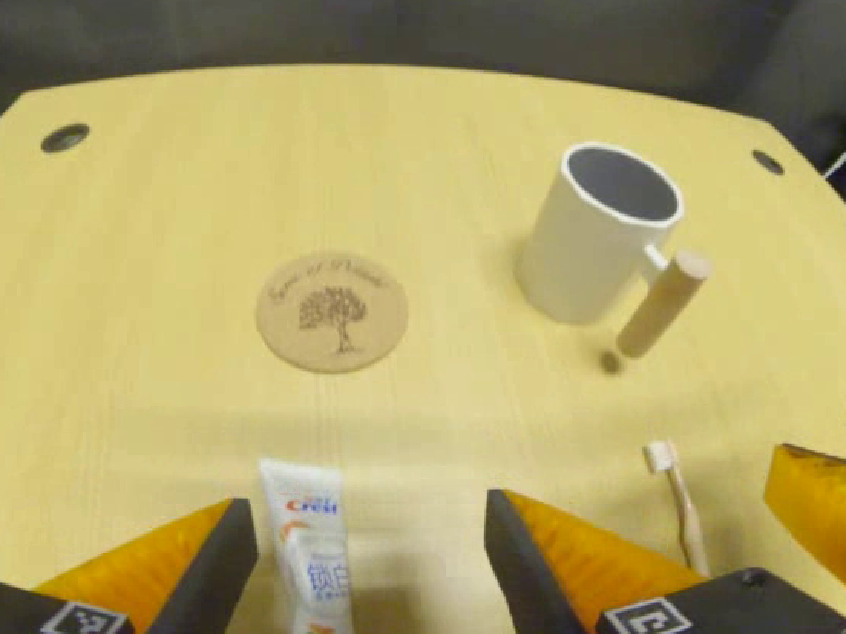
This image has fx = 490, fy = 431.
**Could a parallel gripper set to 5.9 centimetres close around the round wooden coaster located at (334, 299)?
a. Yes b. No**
b. No

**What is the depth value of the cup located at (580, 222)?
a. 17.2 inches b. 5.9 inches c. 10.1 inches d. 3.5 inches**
c. 10.1 inches

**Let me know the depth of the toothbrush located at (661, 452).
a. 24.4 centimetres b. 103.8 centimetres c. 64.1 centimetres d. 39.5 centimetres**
a. 24.4 centimetres

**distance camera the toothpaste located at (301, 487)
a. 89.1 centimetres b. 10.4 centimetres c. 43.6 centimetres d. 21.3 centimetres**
d. 21.3 centimetres

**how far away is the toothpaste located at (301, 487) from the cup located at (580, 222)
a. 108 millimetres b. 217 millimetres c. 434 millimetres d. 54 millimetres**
b. 217 millimetres

